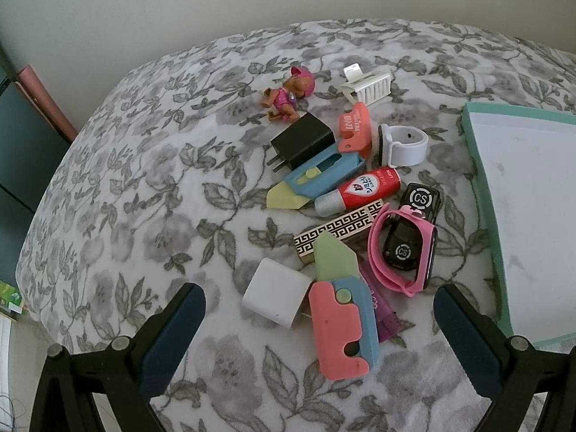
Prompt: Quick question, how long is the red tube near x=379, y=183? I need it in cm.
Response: 8 cm

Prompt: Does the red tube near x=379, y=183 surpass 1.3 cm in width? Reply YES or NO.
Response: YES

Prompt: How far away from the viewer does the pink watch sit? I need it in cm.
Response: 19 cm

